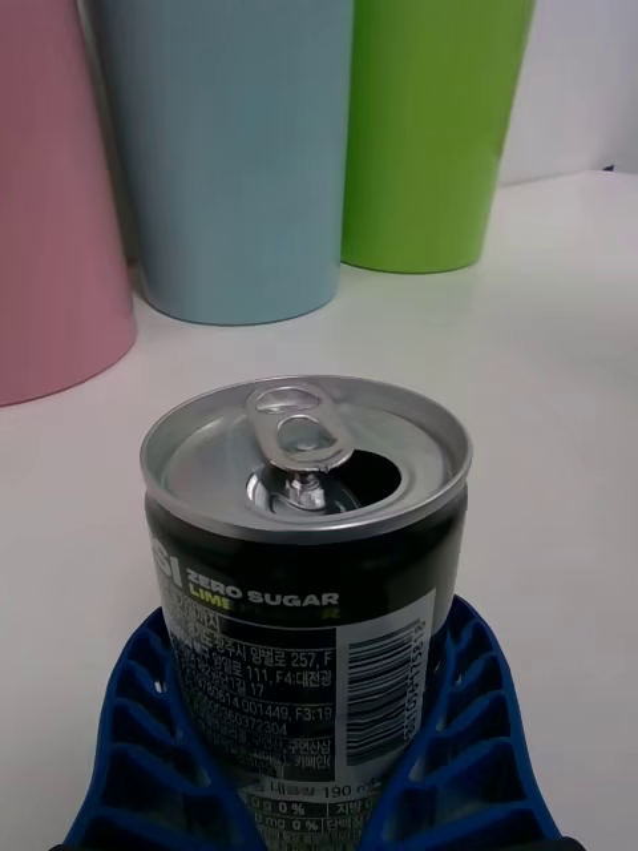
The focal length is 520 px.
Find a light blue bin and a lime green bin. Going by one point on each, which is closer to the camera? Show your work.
Light blue bin: at (233, 149), depth ≈ 28.8 cm
Lime green bin: at (431, 108), depth ≈ 35.9 cm
Depths: 28.8 < 35.9
Closer to the camera: light blue bin
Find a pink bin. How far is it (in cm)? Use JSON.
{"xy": [65, 299], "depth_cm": 26.7}
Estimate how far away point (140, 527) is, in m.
0.208
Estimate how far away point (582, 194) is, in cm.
65.2
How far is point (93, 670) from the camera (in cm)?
16.0
